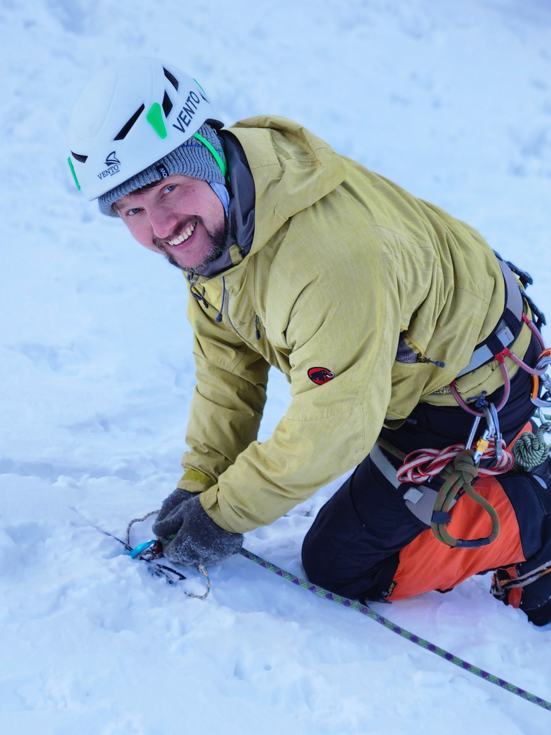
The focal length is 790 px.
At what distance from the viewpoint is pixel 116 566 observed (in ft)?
7.01

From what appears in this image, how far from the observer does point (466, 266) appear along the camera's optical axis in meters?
2.06

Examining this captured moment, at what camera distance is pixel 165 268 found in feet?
13.0

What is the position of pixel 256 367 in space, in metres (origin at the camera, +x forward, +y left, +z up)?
(2.42, 0.06, 0.00)

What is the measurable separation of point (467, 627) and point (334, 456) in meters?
0.85

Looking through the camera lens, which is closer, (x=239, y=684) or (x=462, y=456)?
(x=239, y=684)

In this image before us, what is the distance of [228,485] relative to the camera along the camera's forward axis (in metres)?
2.05

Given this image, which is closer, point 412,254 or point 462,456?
point 412,254

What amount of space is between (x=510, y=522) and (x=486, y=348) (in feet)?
1.83

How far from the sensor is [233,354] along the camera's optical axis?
2.34m

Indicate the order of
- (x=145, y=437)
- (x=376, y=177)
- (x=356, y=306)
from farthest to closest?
1. (x=145, y=437)
2. (x=376, y=177)
3. (x=356, y=306)

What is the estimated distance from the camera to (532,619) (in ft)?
7.88

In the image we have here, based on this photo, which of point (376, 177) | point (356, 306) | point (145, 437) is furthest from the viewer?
point (145, 437)

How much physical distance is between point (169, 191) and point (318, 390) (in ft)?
1.90

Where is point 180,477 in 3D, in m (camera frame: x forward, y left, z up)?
(2.70, 0.32, -0.37)

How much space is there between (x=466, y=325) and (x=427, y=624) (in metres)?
0.92

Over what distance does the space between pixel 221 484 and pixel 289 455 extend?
270 millimetres

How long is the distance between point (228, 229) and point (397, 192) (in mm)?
484

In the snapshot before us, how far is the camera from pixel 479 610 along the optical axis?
7.97 feet

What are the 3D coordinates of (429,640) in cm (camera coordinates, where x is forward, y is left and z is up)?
(227, -44, -78)

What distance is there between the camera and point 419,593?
2.43 metres

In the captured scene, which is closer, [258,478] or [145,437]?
[258,478]

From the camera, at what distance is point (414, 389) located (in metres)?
2.13
